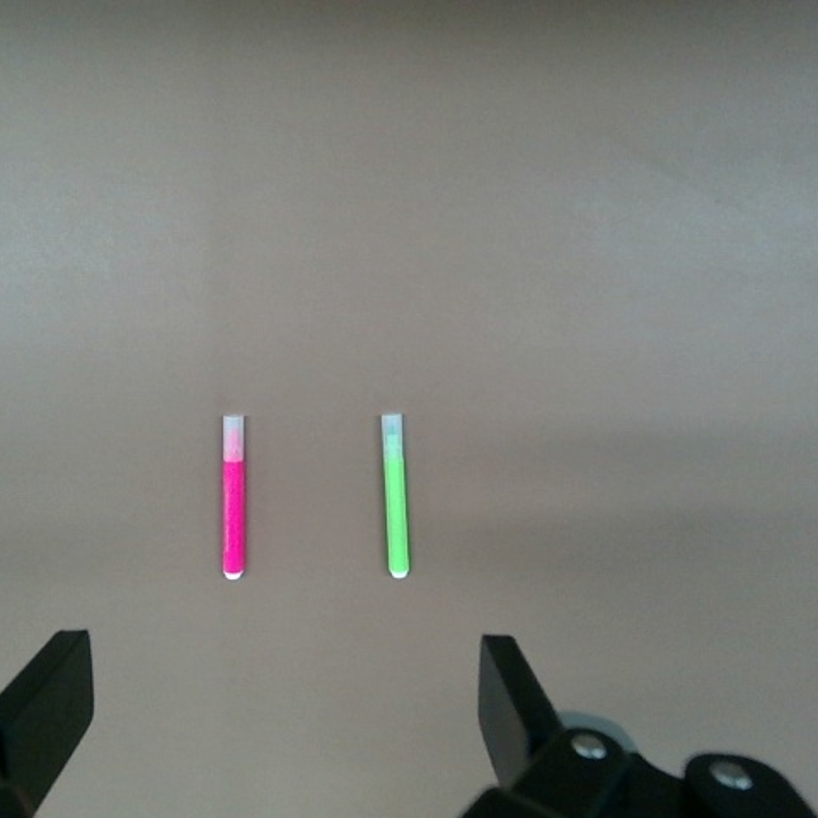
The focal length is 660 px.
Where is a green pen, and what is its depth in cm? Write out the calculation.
Position in the image: (391, 421)
Opposite edges: (391, 414), (399, 576)
Span in the image = √((399 − 391)² + (576 − 414)²) = 162 px
Actual span ≈ 13.1 cm
Depth = focal length × actual span ÷ span in the image = 660 × 13.1 ÷ 162 = 53.4 cm
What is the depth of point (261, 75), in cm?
48.8
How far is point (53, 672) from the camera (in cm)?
13.0
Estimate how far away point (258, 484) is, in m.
0.529
